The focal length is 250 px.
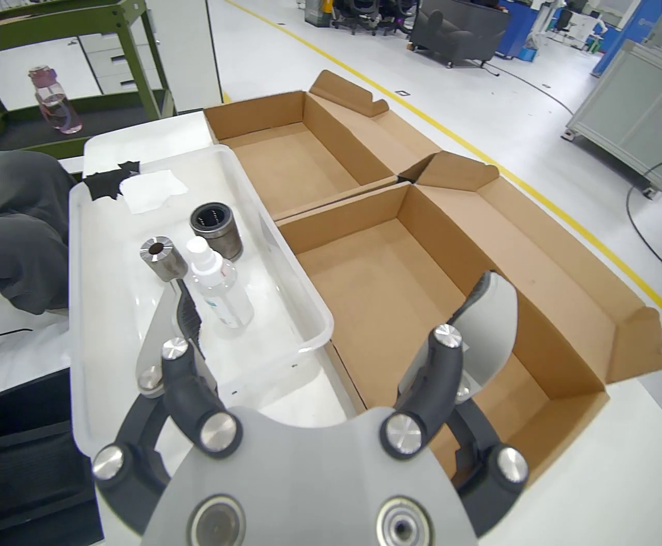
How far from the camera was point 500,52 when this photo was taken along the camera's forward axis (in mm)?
3530

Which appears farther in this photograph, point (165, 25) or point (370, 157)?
point (165, 25)

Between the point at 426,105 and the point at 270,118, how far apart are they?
2206 mm

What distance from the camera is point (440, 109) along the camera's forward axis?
2.11m

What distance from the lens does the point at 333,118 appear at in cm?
45.7

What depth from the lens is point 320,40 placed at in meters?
3.04

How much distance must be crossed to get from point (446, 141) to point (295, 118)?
1674 mm

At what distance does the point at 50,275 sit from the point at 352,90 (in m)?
0.78

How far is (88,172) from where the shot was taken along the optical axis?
44.0 centimetres

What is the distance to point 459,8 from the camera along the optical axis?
8.197 feet

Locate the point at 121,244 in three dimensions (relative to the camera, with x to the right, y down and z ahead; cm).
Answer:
(-29.4, -2.9, 35.4)

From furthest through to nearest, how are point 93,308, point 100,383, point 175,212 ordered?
1. point 175,212
2. point 93,308
3. point 100,383

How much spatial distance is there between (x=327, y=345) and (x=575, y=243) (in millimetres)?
454

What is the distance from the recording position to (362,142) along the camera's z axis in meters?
0.41

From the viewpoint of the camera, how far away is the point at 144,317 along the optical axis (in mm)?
299

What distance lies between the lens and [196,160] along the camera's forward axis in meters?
0.33

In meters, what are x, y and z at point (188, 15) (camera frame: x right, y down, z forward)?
(-0.789, -1.478, 1.342)

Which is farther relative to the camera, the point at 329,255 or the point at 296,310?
the point at 329,255

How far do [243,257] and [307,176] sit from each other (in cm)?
20.3

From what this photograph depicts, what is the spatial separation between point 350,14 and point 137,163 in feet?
15.48

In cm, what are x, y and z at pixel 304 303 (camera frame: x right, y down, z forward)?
(-1.8, 3.8, 24.2)

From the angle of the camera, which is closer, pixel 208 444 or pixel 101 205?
pixel 208 444

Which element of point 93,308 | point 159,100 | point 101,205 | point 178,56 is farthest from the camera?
point 178,56
